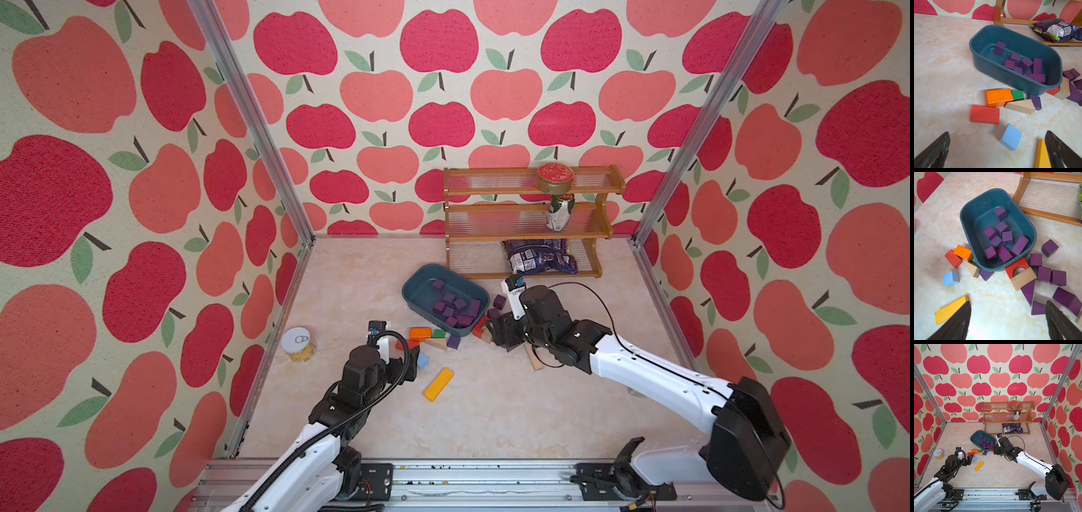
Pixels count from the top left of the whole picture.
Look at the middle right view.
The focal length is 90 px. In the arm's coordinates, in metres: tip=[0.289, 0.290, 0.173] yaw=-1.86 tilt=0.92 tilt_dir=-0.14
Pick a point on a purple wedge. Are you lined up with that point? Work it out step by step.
Purple wedge: at (1037, 308)
Spot straight below the gripper: (1018, 303)
Error right in the image ≈ 0.043 m
Error up in the image ≈ -0.008 m
Image right, in the arm's axes = (cos(yaw), sin(yaw)) = (cos(-1.86), sin(-1.86)) = (-0.285, -0.958)
Image up, in the arm's axes = (-sin(yaw), cos(yaw)) = (0.958, -0.285)
Move = error right × image right + error up × image up = 0.043 × (-0.285, -0.958) + (-0.008) × (0.958, -0.285) = (-0.020, -0.039) m
New position = tip + move = (0.289, 0.290) + (-0.020, -0.039) = (0.269, 0.251) m
Length of the move = √((-0.020)² + (-0.039)²) = 0.044 m
Lined up (within 0.02 m)? 0.044 ≥ 0.02, so no
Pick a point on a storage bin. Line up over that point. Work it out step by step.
Storage bin: at (982, 208)
Spot straight below the gripper: (1018, 303)
Error right in the image ≈ -0.117 m
Error up in the image ≈ 0.291 m
Image right, in the arm's axes = (cos(yaw), sin(yaw)) = (cos(-1.86), sin(-1.86)) = (-0.285, -0.958)
Image up, in the arm's axes = (-sin(yaw), cos(yaw)) = (0.958, -0.285)
Move = error right × image right + error up × image up = -0.117 × (-0.285, -0.958) + 0.291 × (0.958, -0.285) = (0.312, 0.029) m
New position = tip + move = (0.289, 0.290) + (0.312, 0.029) = (0.601, 0.319) m
Length of the move = √(0.312² + 0.029²) = 0.313 m
Lined up before the move (within 0.02 m)? 0.313 ≥ 0.02, so no
